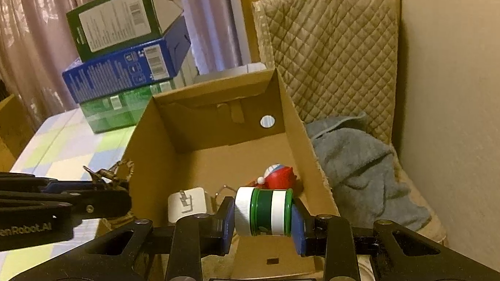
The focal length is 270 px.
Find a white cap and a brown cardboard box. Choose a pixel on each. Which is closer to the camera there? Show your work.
White cap: pixel (243, 195), depth ≈ 13.5 cm
Brown cardboard box: pixel (201, 134), depth ≈ 47.4 cm
Comparison: 13.5 < 47.4
Answer: white cap
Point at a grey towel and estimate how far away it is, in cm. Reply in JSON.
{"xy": [355, 160], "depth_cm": 69.1}
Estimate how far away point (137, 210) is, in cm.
29.9
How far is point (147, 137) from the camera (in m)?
0.38
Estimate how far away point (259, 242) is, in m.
0.31
